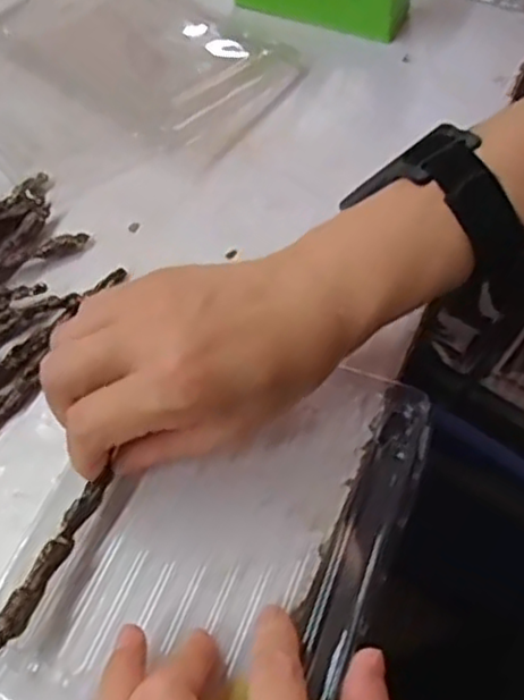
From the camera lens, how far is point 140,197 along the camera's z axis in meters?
0.458

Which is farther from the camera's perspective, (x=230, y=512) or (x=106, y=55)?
(x=106, y=55)

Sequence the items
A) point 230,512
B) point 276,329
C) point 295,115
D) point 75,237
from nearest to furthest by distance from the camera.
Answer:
point 276,329
point 230,512
point 75,237
point 295,115

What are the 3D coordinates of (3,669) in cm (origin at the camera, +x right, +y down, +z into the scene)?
(-9.7, 11.9, 30.1)

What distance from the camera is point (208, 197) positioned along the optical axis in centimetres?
46.0

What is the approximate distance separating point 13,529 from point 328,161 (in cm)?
28.4

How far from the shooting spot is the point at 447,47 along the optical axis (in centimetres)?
55.5

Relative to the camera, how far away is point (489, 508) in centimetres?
75.8

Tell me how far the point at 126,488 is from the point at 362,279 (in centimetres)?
14.1

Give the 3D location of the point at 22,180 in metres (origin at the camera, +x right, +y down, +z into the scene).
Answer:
(-0.148, -0.104, 0.464)

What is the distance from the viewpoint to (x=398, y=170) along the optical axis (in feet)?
1.130

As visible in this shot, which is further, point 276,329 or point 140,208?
point 140,208

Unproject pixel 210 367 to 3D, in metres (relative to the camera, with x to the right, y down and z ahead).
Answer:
(-0.020, 0.006, 0.300)

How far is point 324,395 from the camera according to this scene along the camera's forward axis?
38.7 cm

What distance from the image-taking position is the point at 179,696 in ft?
0.903

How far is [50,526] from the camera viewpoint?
1.082 feet

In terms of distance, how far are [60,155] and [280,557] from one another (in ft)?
0.930

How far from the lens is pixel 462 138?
0.330 metres

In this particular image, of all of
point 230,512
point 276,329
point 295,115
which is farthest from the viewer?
point 295,115

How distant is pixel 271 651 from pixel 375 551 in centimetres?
7.5

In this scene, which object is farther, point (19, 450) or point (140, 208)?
point (140, 208)

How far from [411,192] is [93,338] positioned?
0.488 ft

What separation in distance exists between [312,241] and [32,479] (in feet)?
0.556
